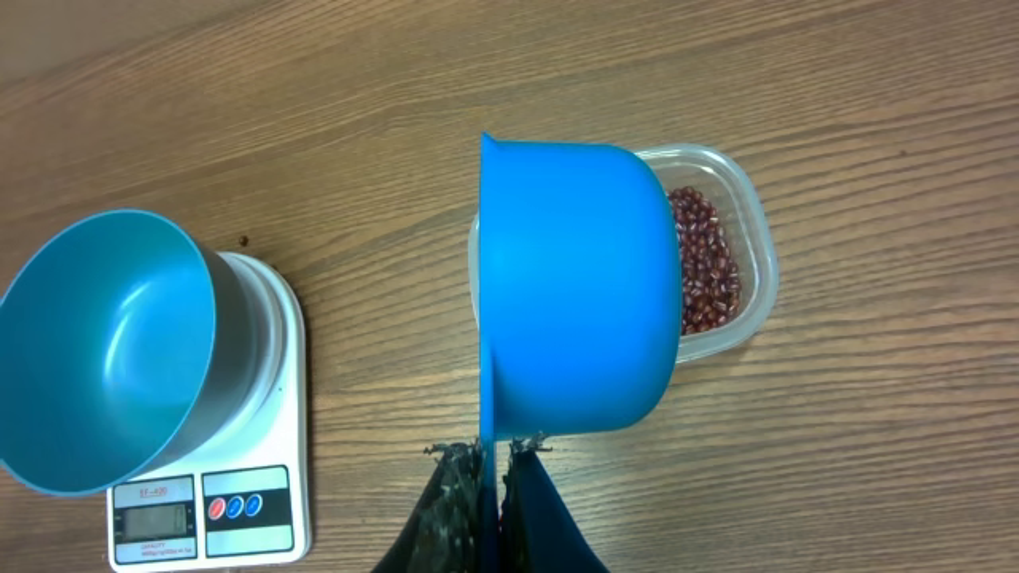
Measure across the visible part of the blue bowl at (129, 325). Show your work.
Physical size ≈ 16.3 cm
Edge pixels: (128, 210), (128, 478)
Size in pixels = 478 - 210 = 268 px
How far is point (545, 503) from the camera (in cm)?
6.9
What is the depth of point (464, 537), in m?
0.061
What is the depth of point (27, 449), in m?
0.304
